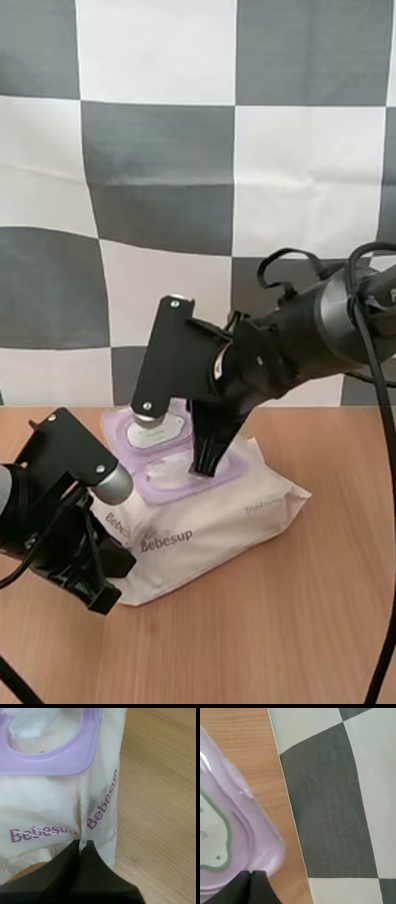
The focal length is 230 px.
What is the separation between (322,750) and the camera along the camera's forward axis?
0.243 meters

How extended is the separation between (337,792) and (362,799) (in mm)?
28

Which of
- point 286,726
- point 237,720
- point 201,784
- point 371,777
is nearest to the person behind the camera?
point 201,784

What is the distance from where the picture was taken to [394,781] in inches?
7.78

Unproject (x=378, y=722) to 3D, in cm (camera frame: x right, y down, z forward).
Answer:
(6.8, -7.2, 20.3)

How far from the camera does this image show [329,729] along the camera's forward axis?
234mm

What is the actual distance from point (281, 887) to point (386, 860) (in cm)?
11.1

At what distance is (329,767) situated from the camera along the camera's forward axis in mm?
241

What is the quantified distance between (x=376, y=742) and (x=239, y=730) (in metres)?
0.140

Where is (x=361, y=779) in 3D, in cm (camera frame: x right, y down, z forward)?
(5.9, -2.5, 22.0)

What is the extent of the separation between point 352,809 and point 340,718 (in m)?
0.089

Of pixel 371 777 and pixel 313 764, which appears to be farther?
pixel 313 764

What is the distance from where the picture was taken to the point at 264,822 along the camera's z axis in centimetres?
24.3

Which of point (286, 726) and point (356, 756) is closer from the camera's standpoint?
point (356, 756)

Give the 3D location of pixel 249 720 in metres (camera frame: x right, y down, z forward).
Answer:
(-0.055, -0.097, 0.257)

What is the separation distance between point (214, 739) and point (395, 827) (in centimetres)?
18.9

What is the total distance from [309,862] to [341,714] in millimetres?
164

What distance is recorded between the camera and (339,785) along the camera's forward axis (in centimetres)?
23.7

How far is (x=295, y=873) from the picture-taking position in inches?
10.24

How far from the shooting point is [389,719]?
0.644ft

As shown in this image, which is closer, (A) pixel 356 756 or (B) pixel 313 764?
(A) pixel 356 756

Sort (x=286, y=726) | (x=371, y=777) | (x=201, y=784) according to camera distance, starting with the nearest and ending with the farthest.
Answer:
(x=201, y=784) → (x=371, y=777) → (x=286, y=726)

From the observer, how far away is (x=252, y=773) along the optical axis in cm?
24.6
